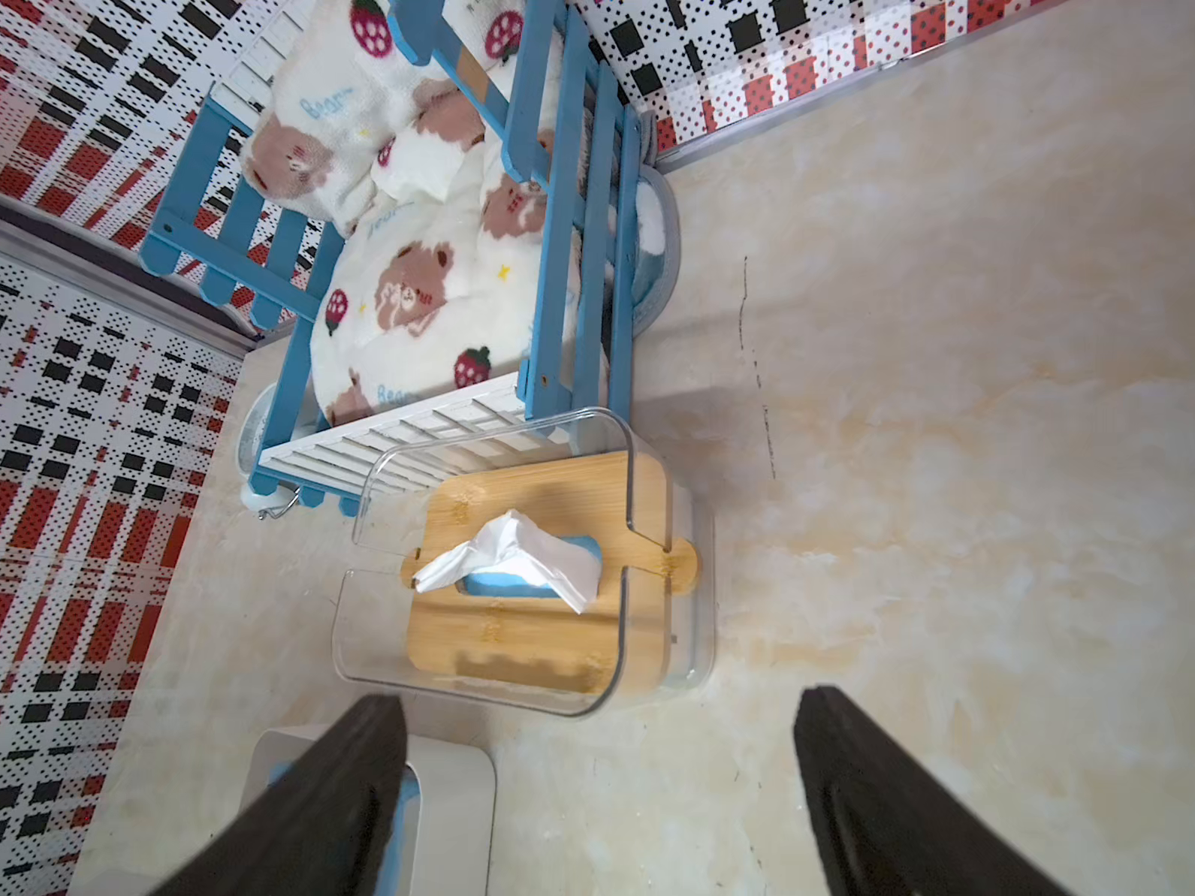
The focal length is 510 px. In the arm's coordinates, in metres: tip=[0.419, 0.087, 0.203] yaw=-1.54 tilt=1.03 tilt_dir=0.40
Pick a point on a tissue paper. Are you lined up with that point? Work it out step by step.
Tissue paper: at (506, 554)
Where the gripper would land if lowered straight down: (802, 723)
Error right in the picture ~ -0.106 m
Error up in the picture ~ 0.067 m
Picture right, in the arm's axes = (cos(yaw), sin(yaw)) = (cos(-1.54), sin(-1.54)) = (0.031, -1.000)
Picture up, in the arm's axes = (-sin(yaw), cos(yaw)) = (1.000, 0.031)
Move = error right * picture right + error up * picture up = -0.106 * (0.031, -1.000) + 0.067 * (1.000, 0.031) = (0.064, 0.108) m
New position = tip + move = (0.419, 0.087) + (0.064, 0.108) = (0.483, 0.195) m
Distance to move = sqrt(0.064**2 + 0.108**2) = 0.126 m
Lined up (within 0.02 m)? 0.126 >= 0.02, so no
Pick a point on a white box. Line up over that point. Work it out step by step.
White box: at (461, 772)
Where the gripper would land if lowered straight down: (802, 723)
Error right in the picture ~ -0.195 m
Error up in the picture ~ -0.027 m
Picture right, in the arm's axes = (cos(yaw), sin(yaw)) = (cos(-1.54), sin(-1.54)) = (0.031, -1.000)
Picture up, in the arm's axes = (-sin(yaw), cos(yaw)) = (1.000, 0.031)
Move = error right * picture right + error up * picture up = -0.195 * (0.031, -1.000) + (-0.027) * (1.000, 0.031) = (-0.033, 0.194) m
New position = tip + move = (0.419, 0.087) + (-0.033, 0.194) = (0.386, 0.281) m
Distance to move = sqrt((-0.033)**2 + 0.194**2) = 0.197 m
Lined up before moving (within 0.02 m)? 0.197 >= 0.02, so no
